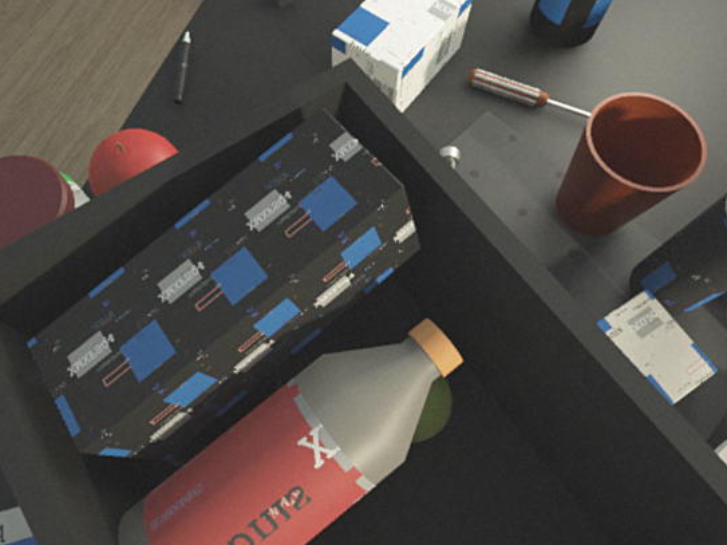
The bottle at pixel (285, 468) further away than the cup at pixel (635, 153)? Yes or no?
no
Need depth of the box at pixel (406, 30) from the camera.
Roughly 47.6 cm from the viewpoint.
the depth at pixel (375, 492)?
I'd estimate 39.8 cm.
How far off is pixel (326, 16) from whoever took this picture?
I'd estimate 57.1 cm.
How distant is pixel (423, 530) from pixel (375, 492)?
About 4.2 cm, straight-line.
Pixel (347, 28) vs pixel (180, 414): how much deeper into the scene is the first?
About 19.1 cm further away.
